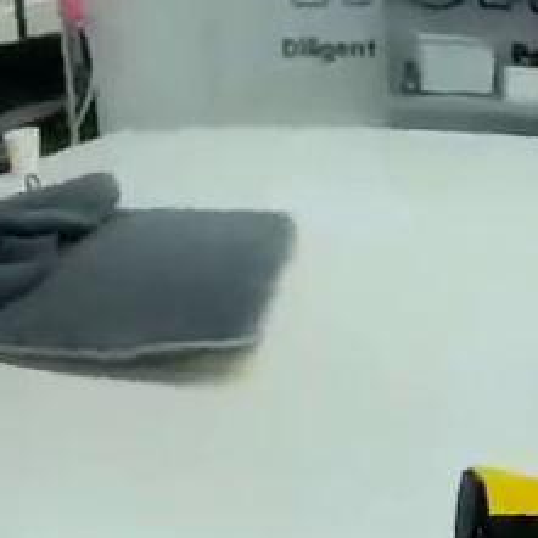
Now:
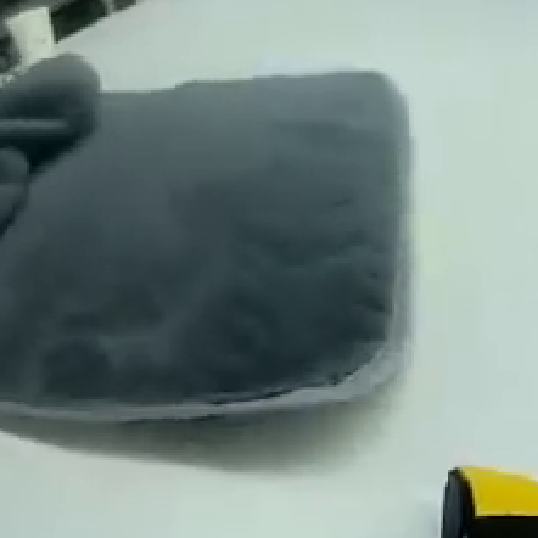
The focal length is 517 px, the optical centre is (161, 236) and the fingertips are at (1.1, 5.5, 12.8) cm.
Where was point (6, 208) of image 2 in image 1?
[49, 266]
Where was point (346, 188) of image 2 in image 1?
[245, 278]
